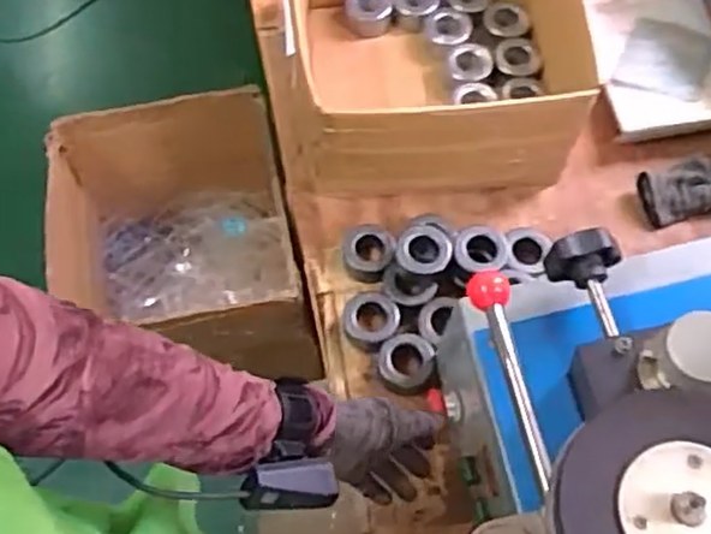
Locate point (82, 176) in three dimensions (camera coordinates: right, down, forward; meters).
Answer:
(-0.396, -0.131, 1.167)

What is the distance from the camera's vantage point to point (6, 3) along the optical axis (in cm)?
196.7

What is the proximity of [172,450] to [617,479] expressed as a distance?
0.279 metres

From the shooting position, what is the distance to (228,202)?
4.160 ft

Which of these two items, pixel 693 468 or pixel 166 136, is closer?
pixel 693 468

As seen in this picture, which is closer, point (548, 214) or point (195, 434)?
point (195, 434)

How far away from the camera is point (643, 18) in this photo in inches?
43.81

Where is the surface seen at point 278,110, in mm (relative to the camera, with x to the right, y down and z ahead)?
(-100, -201, 1041)

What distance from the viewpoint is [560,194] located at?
101.0 centimetres

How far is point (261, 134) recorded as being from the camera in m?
1.136

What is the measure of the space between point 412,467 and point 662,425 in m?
0.325

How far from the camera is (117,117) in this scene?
1.059 meters

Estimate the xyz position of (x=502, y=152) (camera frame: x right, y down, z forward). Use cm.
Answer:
(16.5, -12.9, 91.6)

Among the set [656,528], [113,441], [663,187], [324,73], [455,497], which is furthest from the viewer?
[324,73]

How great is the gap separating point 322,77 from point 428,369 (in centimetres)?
44.9

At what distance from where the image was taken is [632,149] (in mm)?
1033

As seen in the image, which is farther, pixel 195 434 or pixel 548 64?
pixel 548 64

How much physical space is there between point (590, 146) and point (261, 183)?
494 millimetres

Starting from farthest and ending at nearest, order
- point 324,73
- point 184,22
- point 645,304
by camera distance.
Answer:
1. point 184,22
2. point 324,73
3. point 645,304

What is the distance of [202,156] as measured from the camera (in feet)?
3.822

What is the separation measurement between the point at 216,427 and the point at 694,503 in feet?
0.967

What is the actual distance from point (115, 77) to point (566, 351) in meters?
1.483

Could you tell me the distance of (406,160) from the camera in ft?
2.999
